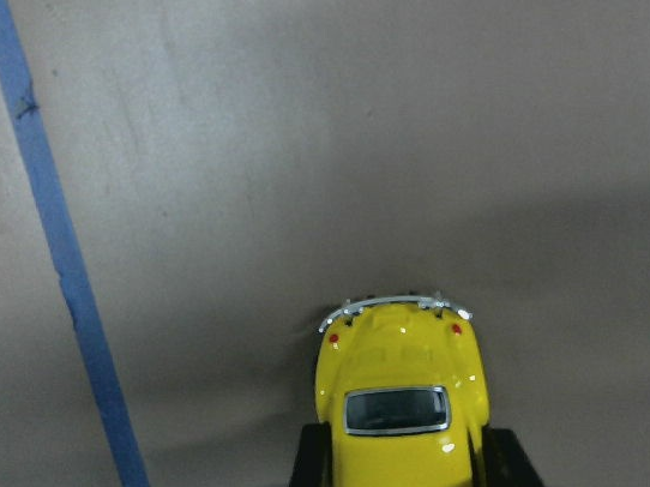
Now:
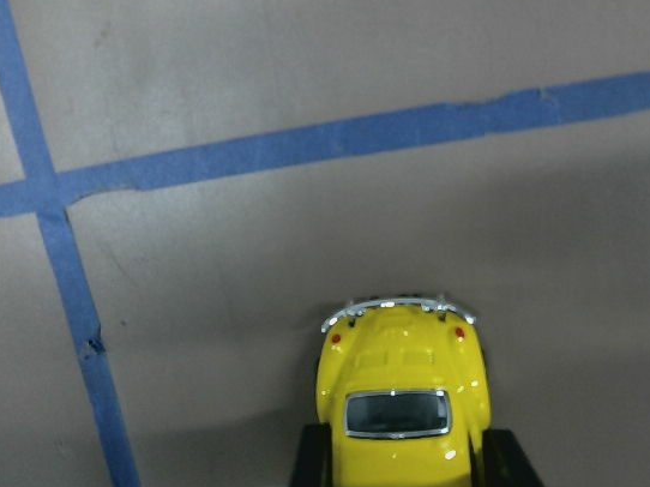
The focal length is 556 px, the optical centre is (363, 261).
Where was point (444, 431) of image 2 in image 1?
moved
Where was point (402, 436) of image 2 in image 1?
moved
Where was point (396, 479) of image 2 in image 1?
moved
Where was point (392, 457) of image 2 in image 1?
moved
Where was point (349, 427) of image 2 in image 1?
moved
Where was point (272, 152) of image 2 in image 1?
out of view
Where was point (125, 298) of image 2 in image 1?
[58, 50]
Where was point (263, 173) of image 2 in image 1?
out of view
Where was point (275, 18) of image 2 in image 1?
out of view
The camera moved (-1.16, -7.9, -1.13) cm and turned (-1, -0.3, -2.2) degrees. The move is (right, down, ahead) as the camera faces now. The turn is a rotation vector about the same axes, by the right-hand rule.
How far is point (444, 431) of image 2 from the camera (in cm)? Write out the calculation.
Match in image 1: it moved, so can't triangulate
Depth by eye ≈ 12.9 cm
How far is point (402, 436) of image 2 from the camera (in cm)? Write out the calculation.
Match in image 1: it moved, so can't triangulate
Depth by eye ≈ 12.9 cm
